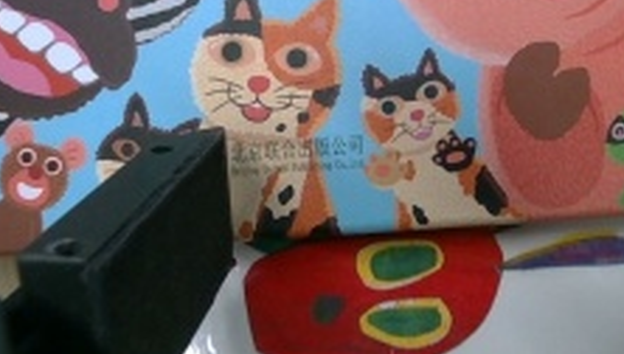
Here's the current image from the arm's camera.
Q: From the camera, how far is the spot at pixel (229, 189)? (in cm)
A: about 9.0cm
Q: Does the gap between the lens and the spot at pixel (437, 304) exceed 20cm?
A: no
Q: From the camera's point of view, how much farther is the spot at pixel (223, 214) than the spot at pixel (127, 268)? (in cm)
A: about 2.2cm
